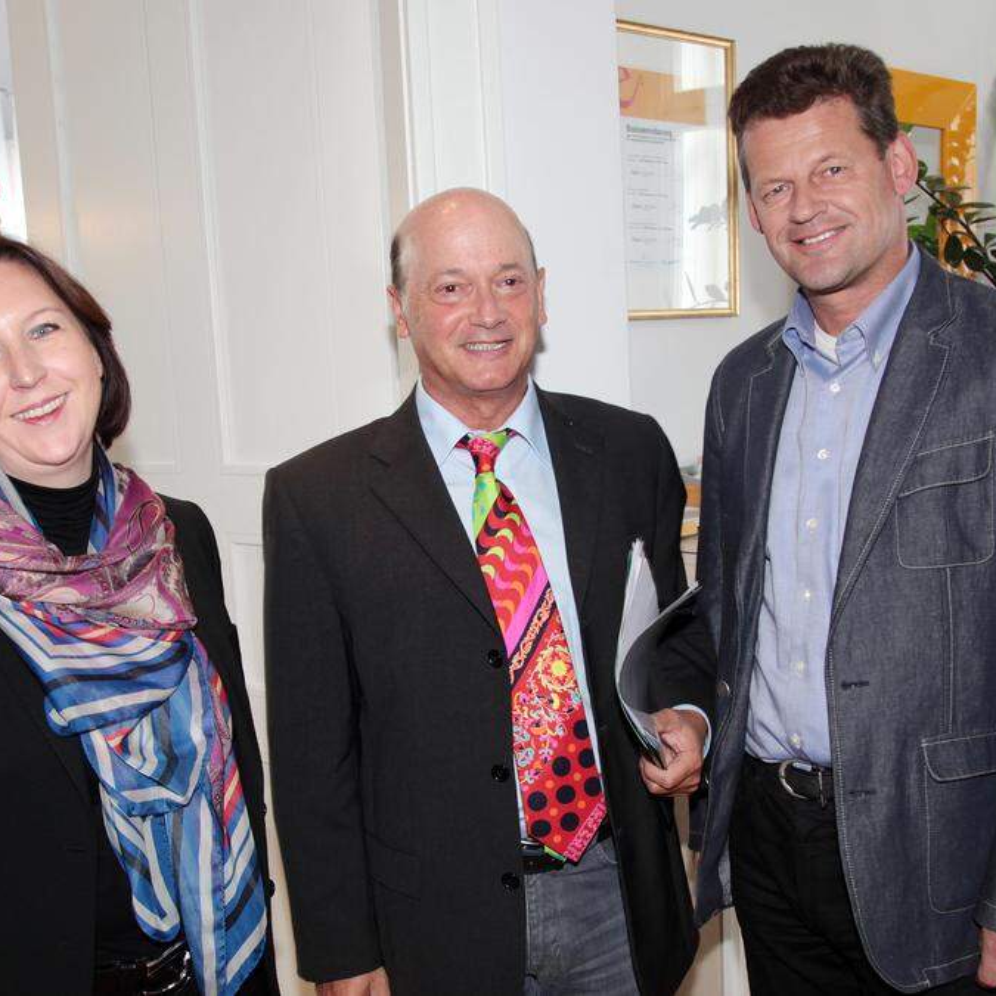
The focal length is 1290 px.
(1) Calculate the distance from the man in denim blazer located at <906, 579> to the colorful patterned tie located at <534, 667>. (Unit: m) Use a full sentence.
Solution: The actual distance between the man in denim blazer located at <906, 579> and the colorful patterned tie located at <534, 667> is close to 0.40 meters.
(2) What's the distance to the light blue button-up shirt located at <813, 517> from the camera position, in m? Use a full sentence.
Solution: The camera is separated from the light blue button-up shirt located at <813, 517> by 1.41 meters.
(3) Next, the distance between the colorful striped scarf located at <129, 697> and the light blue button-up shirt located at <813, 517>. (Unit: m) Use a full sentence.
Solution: distance from the colorful striped scarf located at <129, 697> to the light blue button-up shirt located at <813, 517> is roughly 0.74 meters
